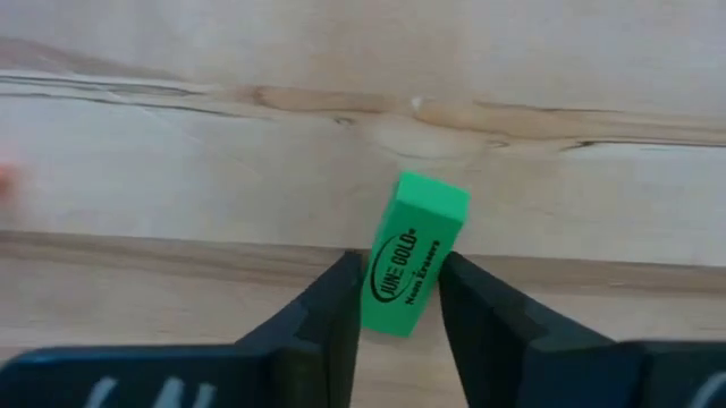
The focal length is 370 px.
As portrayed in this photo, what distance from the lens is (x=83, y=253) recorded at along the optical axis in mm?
100

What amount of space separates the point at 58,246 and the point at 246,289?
0.169 feet

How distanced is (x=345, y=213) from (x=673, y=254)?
93 mm

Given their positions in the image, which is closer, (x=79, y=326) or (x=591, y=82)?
(x=591, y=82)

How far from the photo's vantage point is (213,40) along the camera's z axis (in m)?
0.079

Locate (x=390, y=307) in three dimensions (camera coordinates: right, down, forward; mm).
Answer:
(6, 29, 103)

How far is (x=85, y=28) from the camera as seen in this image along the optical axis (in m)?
0.078

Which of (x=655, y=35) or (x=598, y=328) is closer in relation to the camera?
(x=655, y=35)

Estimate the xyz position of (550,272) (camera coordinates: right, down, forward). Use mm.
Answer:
(52, 19, 104)

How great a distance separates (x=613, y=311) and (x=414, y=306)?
0.204ft

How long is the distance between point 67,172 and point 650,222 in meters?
0.152

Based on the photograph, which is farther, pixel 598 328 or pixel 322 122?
pixel 598 328

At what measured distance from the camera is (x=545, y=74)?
83 mm

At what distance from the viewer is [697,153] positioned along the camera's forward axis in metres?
0.091

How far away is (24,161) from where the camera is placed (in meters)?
0.089

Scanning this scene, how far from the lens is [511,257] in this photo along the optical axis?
0.102 meters

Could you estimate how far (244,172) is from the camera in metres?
0.091
